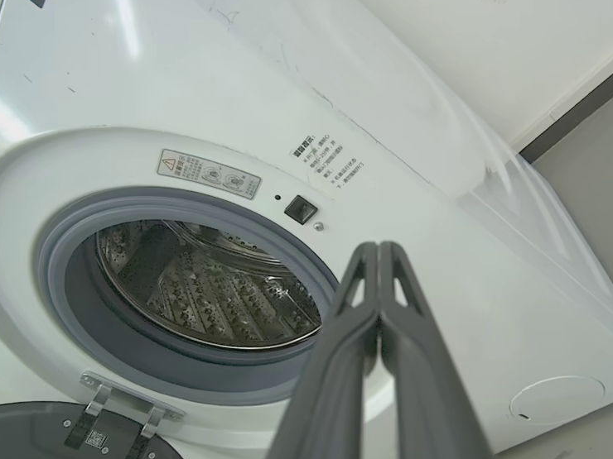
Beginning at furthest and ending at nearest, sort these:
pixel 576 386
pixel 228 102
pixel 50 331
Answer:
pixel 50 331 > pixel 576 386 > pixel 228 102

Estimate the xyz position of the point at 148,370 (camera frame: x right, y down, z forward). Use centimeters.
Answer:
(-20.4, 18.5, 56.6)

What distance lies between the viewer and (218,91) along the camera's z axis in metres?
0.291

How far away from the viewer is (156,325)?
2.048 feet

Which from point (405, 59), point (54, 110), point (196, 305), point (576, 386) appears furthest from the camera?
point (196, 305)

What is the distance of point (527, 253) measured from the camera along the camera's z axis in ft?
1.161

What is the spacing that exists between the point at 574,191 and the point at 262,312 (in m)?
0.669

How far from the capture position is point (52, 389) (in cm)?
57.1

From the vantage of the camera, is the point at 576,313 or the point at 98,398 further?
the point at 98,398

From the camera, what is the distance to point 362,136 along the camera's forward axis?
0.292m

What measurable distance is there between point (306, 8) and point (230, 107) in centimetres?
18.5

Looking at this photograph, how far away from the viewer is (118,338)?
1.842 feet

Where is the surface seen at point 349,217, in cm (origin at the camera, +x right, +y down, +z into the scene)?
(3.5, -1.0, 33.5)

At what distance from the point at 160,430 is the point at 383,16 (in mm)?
806

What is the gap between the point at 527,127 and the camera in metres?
0.841

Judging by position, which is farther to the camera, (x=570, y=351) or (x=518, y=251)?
(x=570, y=351)

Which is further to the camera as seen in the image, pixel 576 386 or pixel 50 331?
pixel 50 331

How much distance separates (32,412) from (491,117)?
92.6 cm

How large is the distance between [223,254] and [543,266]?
66.2 cm

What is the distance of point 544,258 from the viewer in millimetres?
382

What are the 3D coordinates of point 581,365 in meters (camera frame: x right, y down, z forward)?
(0.303, 0.152, 0.404)

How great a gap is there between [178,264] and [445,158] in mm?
615

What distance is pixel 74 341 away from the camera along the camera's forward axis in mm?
535
